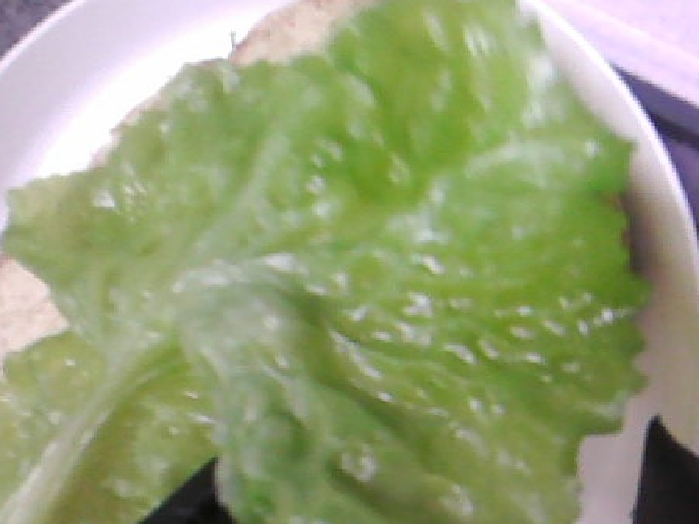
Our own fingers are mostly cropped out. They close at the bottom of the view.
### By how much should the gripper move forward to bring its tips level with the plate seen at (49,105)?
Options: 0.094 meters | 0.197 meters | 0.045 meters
0.094 meters

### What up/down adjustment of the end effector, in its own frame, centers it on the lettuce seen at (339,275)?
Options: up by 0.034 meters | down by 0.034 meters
up by 0.034 meters

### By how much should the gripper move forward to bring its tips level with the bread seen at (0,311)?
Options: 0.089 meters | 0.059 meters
0.059 meters

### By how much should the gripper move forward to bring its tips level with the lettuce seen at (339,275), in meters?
0.011 meters

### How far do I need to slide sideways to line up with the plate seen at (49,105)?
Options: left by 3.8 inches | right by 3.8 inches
left by 3.8 inches

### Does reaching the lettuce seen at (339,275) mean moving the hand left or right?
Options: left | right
left

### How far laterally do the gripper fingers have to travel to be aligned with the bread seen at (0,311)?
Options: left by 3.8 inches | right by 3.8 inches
left by 3.8 inches

